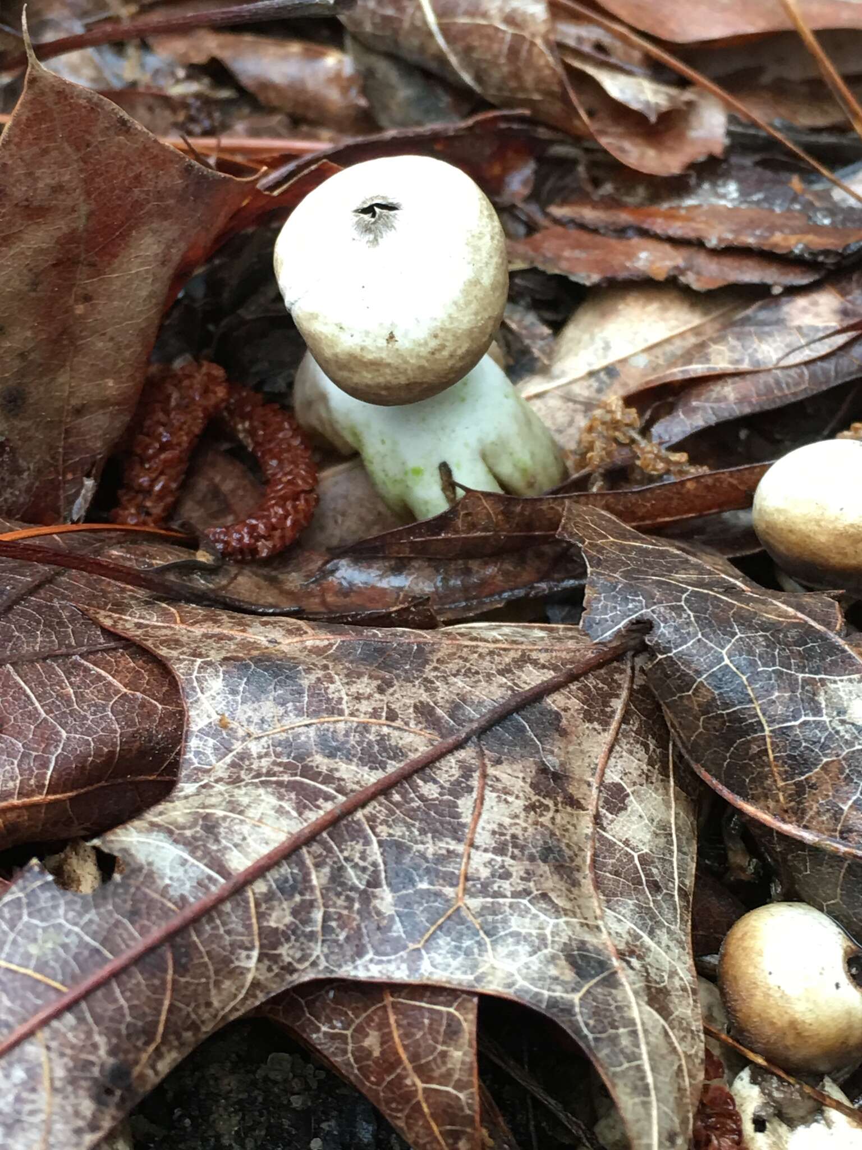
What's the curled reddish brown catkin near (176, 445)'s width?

Just about 18 mm.

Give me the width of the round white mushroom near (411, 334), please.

Around 17 mm across.

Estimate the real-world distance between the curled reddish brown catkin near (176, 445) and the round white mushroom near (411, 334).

28 mm or so.

